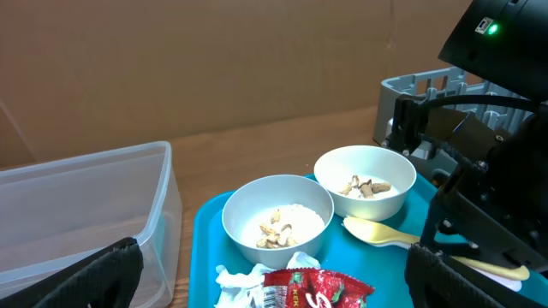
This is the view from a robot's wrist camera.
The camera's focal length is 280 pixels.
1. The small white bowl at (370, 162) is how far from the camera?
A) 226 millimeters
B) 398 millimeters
B
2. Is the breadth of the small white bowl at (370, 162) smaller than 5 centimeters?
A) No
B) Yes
A
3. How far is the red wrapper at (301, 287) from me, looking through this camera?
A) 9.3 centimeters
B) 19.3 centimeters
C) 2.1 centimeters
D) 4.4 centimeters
B
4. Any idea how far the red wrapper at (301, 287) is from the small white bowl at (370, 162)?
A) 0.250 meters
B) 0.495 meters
A
